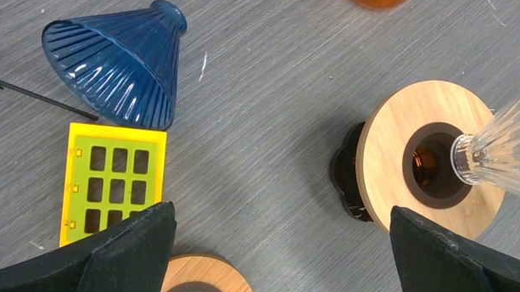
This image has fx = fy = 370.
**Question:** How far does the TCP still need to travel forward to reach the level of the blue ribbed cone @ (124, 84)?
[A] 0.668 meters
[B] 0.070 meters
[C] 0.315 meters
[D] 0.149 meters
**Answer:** [D]

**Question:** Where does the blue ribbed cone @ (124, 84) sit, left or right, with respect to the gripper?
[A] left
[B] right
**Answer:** [A]

